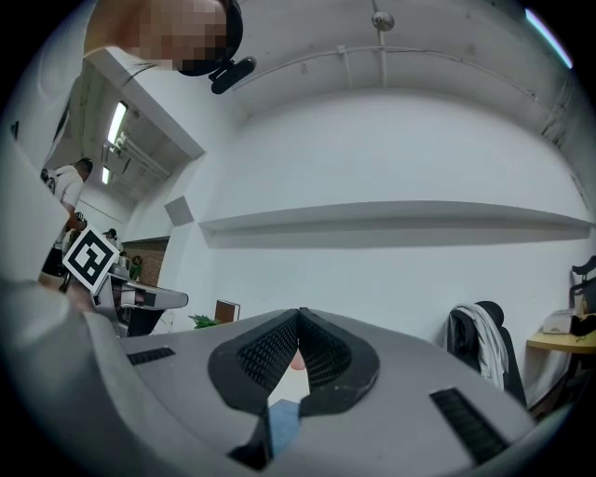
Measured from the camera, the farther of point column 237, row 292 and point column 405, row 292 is point column 237, row 292.
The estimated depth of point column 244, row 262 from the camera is 82.4 cm.
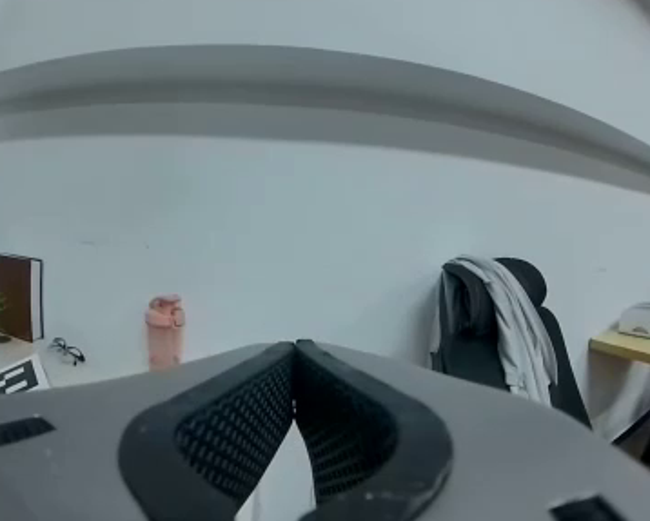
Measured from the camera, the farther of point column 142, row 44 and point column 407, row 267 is point column 407, row 267.
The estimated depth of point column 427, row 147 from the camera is 67.0 cm.
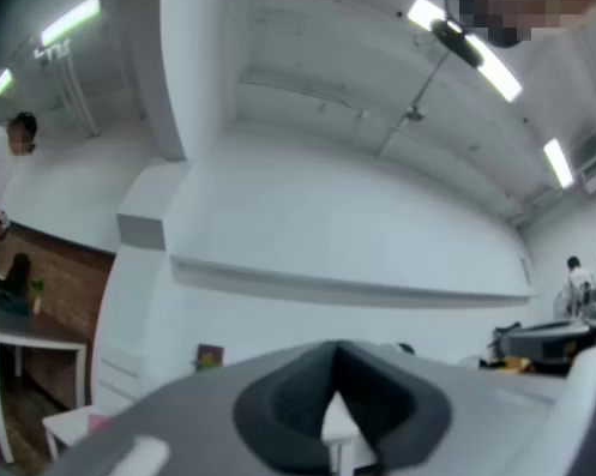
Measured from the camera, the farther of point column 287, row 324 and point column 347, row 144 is point column 347, row 144.
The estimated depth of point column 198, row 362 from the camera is 88.1 cm.
